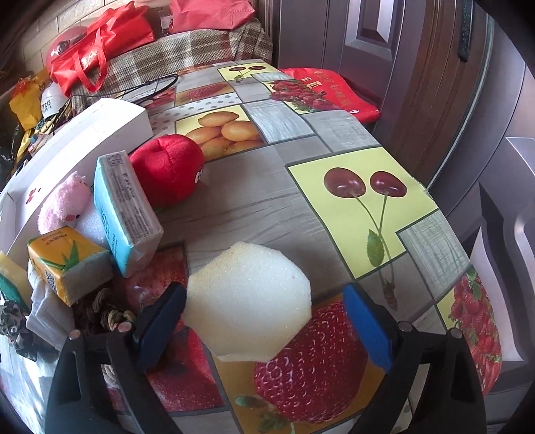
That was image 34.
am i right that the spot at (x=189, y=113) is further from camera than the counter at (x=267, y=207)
Yes
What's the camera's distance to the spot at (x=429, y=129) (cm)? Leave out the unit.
22.5
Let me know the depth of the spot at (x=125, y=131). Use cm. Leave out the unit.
18.6
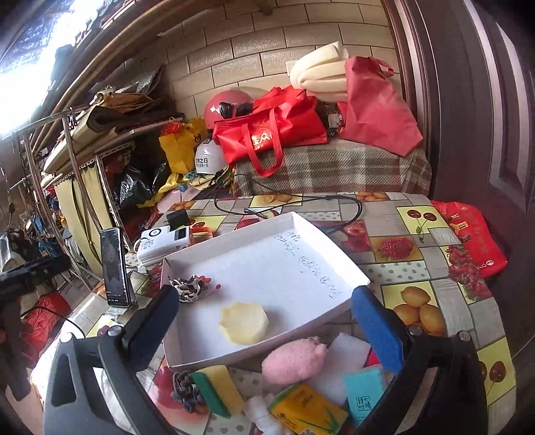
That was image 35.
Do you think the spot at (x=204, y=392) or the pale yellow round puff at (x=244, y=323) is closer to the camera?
spot at (x=204, y=392)
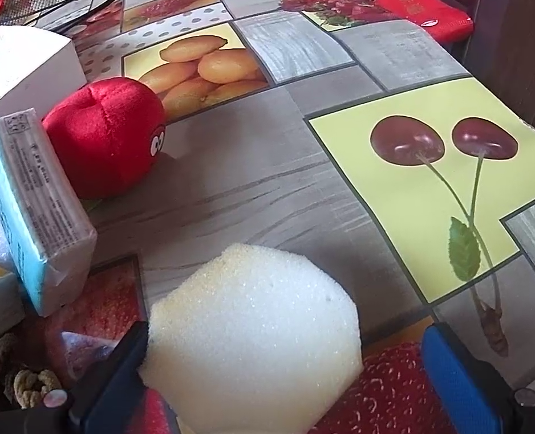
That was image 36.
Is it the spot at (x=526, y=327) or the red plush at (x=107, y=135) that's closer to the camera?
spot at (x=526, y=327)
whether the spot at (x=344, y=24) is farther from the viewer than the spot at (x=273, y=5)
No
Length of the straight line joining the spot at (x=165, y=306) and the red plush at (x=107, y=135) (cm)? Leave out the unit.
7.8
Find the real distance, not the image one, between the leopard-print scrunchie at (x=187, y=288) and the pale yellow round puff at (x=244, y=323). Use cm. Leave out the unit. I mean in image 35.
13.2
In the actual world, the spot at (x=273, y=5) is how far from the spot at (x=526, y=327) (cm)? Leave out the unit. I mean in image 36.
31.9
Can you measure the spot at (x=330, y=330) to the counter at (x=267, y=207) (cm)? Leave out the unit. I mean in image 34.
10.2
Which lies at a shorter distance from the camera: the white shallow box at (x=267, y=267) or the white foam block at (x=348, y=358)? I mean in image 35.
white foam block
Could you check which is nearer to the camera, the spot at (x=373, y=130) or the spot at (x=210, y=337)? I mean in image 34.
spot at (x=210, y=337)
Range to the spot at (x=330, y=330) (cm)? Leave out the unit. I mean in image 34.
11.0
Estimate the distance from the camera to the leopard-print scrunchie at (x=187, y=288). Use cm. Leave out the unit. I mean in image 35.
33.3
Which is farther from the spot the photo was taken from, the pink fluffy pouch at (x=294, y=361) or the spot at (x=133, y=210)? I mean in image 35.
spot at (x=133, y=210)
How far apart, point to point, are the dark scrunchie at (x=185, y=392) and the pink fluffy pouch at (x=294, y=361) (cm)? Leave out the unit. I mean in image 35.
14.0
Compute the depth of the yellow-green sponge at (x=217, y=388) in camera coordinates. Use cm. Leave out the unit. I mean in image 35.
16.0
